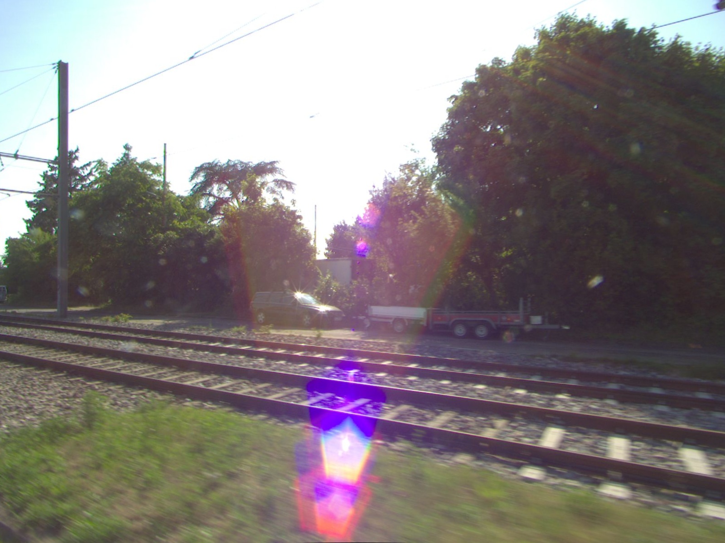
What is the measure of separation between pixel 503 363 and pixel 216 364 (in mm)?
6154

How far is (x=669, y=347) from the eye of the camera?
44.3ft

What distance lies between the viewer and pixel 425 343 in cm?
1333

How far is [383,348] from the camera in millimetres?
11513

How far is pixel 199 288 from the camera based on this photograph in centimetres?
3225

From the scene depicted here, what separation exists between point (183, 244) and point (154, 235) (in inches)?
76.5

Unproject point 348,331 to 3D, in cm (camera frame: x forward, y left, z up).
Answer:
(1704, 54, -221)

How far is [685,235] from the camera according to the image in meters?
14.6

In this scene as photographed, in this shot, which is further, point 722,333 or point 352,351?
point 722,333

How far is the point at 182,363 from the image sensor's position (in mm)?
9110

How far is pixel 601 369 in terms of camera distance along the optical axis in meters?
9.12

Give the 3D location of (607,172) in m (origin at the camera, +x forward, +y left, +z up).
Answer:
(15.95, -8.62, 3.36)

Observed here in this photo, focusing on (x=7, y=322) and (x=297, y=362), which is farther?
(x=7, y=322)

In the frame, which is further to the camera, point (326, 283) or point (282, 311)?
point (326, 283)

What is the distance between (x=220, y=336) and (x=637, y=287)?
14.1 m

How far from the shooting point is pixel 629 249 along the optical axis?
14301mm

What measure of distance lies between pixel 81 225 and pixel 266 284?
1357 centimetres

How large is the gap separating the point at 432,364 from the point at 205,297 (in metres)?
24.9

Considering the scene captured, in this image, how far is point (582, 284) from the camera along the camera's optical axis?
14510 mm

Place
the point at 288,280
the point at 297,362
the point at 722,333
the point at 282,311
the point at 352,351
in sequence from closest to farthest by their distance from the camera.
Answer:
the point at 297,362
the point at 352,351
the point at 722,333
the point at 282,311
the point at 288,280

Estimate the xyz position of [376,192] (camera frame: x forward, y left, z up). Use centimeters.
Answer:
(2301, -70, 388)

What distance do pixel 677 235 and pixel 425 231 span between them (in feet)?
25.7

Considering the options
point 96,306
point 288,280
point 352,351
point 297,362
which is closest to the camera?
point 297,362
